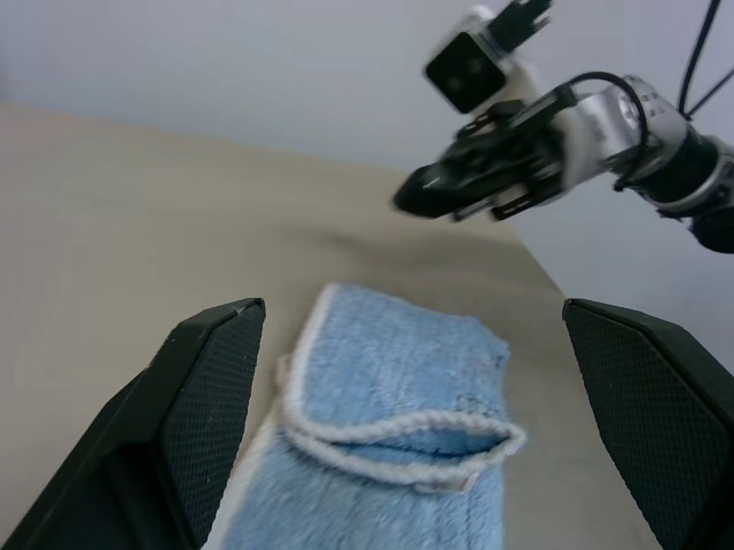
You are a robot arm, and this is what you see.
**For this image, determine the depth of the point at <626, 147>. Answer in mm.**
293 millimetres from the camera.

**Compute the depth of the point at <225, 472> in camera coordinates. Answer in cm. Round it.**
It's roughly 8 centimetres from the lens.

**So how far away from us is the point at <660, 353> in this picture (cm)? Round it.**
Around 7 centimetres.

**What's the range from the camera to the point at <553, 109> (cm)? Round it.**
The depth is 24 centimetres.

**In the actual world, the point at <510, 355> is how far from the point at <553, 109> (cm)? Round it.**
Somewhere around 16 centimetres.

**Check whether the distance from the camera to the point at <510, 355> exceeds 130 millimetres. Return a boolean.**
true

